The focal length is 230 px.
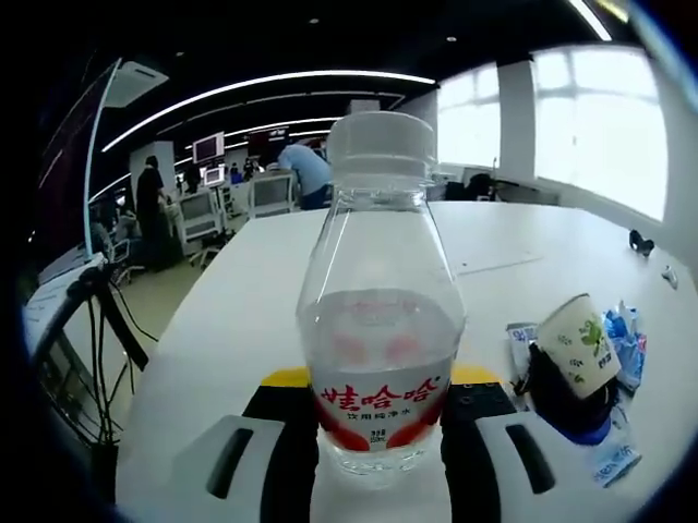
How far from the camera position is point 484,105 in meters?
2.547

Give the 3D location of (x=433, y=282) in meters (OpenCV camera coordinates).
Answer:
(0.019, 0.004, 0.070)

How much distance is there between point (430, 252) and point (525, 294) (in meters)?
0.324

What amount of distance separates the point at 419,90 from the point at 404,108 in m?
0.860

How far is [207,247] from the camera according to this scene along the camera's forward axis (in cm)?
239.0

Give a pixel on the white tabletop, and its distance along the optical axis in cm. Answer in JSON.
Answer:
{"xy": [251, 294], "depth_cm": 32.6}

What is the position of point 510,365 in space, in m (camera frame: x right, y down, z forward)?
(0.143, 0.100, 0.192)

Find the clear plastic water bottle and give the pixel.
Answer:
[381, 327]

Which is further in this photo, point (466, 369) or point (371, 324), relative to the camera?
point (466, 369)

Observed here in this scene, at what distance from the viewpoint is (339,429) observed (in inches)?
2.95

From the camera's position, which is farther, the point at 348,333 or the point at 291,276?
the point at 291,276

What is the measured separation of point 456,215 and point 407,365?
75.1cm

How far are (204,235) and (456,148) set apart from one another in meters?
4.056

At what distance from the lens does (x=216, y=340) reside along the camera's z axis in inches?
9.01

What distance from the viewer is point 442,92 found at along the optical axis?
333.1 cm

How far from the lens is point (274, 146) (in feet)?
8.282

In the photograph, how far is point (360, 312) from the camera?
6.3 centimetres

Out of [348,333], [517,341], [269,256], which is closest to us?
[348,333]

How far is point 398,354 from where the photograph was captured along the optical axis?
0.211 feet
